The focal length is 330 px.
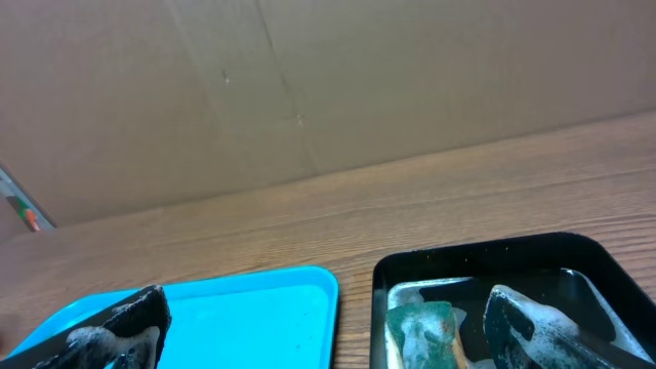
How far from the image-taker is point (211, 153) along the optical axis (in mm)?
673

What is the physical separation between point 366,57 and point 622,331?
1.497 feet

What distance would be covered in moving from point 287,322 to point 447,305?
0.161 metres

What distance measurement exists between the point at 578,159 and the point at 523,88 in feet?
0.461

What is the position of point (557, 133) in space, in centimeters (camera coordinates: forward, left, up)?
(53.3, -37.5, 8.0)

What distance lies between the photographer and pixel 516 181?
450mm

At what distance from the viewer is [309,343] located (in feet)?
1.012

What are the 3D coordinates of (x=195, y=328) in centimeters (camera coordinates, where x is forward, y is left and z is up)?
(36.9, 14.5, -16.3)

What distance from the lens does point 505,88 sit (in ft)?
1.728

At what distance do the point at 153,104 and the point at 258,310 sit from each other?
18.81 inches

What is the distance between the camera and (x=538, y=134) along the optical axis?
0.550 m

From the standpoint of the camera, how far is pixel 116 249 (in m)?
0.628

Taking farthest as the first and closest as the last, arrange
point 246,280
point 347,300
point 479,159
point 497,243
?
point 479,159 → point 246,280 → point 347,300 → point 497,243

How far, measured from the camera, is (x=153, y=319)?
0.090m

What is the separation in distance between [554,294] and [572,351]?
10.35 inches

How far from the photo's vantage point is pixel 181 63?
0.590 meters

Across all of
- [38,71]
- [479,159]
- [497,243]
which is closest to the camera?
[497,243]

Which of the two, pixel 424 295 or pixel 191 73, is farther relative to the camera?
pixel 191 73

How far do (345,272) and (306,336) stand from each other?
9.3 cm

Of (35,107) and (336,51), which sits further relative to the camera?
(35,107)

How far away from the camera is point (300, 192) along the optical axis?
62.1cm

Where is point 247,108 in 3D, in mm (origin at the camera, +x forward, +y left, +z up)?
(613, 143, 138)
